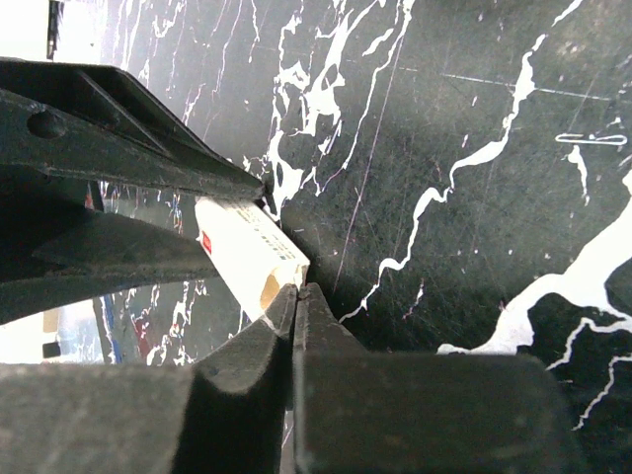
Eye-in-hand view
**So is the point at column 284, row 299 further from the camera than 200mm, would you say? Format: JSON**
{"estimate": false}

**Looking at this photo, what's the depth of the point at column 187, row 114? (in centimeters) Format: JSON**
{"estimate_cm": 24.5}

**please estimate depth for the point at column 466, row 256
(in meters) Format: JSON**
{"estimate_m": 0.105}

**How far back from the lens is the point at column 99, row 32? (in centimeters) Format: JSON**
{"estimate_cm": 41.6}

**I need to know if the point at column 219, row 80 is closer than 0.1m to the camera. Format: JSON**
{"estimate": false}

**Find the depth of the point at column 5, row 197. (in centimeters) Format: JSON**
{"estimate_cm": 15.3}

